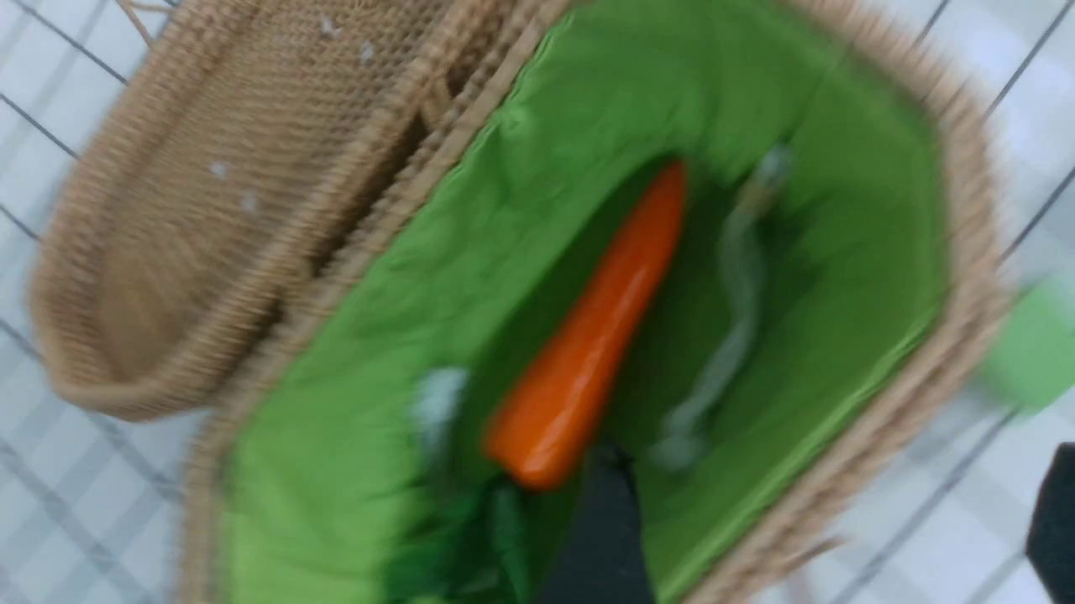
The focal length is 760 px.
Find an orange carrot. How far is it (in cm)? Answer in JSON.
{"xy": [547, 420], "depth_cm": 30.5}
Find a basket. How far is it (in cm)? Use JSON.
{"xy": [266, 127], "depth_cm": 35.3}
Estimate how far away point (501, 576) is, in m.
0.317
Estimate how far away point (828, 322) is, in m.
0.241
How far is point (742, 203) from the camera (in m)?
0.304
